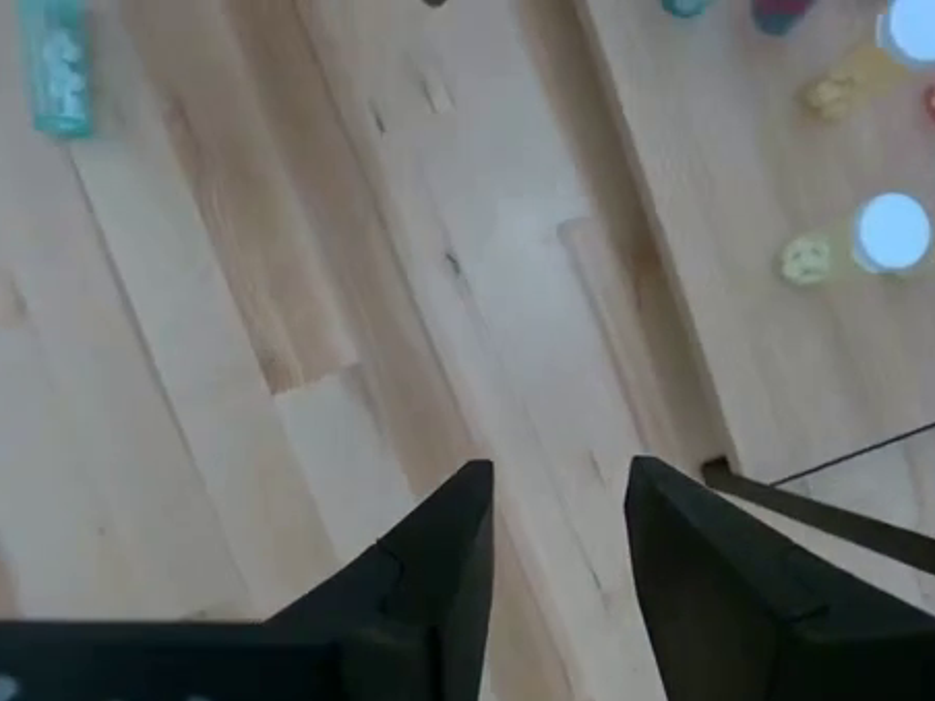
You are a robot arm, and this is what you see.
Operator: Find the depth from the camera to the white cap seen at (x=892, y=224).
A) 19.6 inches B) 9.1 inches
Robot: B
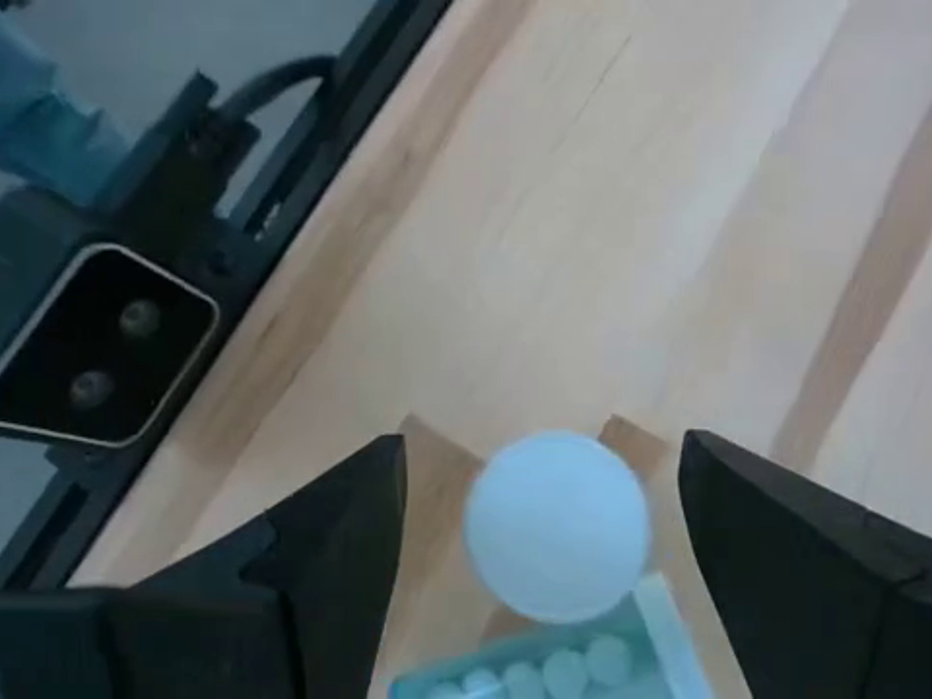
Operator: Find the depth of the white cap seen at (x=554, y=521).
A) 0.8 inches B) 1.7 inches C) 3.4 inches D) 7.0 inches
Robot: C
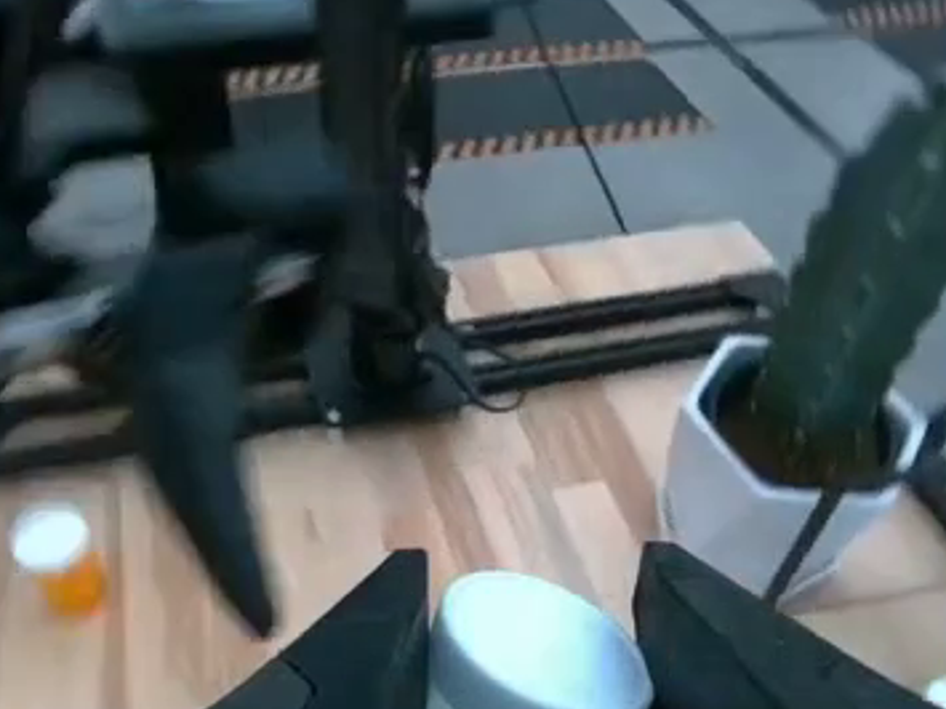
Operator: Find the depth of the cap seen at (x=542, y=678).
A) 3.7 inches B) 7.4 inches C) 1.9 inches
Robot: A
